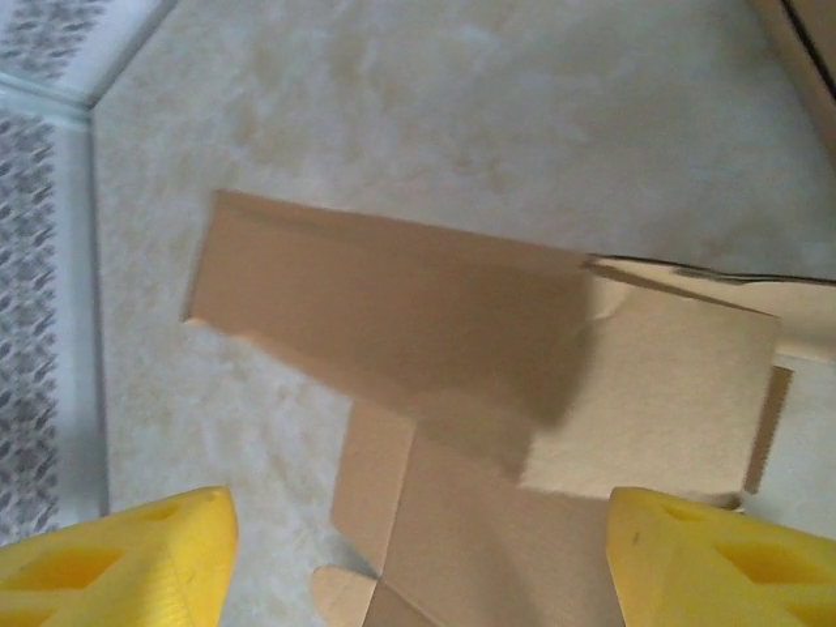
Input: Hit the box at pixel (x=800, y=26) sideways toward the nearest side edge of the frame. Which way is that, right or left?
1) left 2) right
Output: 2
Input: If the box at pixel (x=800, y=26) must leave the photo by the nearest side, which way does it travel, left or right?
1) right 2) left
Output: 1
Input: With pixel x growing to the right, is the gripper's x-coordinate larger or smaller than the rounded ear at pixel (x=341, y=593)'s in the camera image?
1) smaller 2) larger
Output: 2
